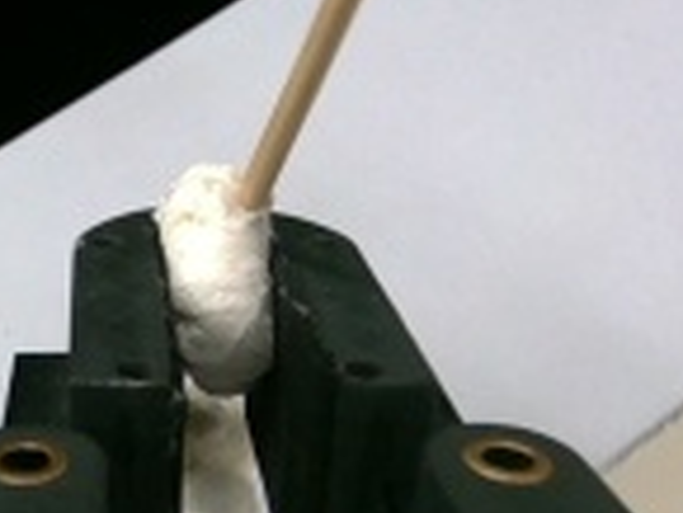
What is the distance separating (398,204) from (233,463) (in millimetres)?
225

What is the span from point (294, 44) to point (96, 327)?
1.207ft

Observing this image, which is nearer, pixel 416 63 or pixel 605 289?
pixel 605 289

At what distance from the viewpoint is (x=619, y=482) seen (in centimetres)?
19.7

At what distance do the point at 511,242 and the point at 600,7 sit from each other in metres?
0.125

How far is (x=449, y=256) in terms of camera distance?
0.294 metres

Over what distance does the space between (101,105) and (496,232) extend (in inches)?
9.28

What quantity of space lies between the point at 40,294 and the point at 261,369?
27.4cm

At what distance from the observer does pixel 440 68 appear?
0.380m

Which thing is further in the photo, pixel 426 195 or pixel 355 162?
pixel 355 162

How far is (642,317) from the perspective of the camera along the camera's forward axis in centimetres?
25.4

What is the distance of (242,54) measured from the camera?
0.452 m

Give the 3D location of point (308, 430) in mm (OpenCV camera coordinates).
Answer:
(-3, 14, 86)

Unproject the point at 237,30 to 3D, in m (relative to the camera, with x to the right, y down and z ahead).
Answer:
(-0.049, -0.105, 0.475)

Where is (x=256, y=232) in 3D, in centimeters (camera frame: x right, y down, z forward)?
(-1.0, -0.3, 11.2)

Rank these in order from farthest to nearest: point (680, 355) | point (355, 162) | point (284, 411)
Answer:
point (355, 162) > point (680, 355) > point (284, 411)

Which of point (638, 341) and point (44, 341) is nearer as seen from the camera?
point (638, 341)

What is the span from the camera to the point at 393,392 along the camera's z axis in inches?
3.17

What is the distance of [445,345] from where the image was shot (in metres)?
0.267

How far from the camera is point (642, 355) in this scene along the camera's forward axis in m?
0.244

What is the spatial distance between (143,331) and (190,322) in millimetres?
15

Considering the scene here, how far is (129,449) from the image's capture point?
0.076m

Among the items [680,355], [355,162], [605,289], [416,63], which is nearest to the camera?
[680,355]
